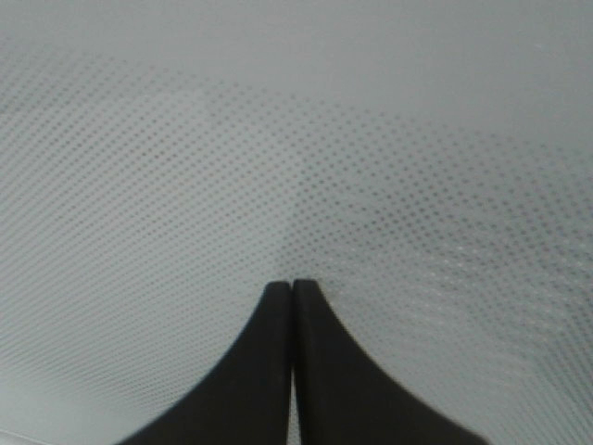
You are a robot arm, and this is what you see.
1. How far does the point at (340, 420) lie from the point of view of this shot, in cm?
It's roughly 6.2 cm from the lens.
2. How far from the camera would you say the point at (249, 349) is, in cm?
8.6 cm.
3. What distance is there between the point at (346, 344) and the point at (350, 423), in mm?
About 25 mm, straight-line.
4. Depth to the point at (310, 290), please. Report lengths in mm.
Maybe 111 mm.
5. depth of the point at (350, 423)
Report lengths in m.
Its depth is about 0.062 m.
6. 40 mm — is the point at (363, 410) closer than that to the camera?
nope
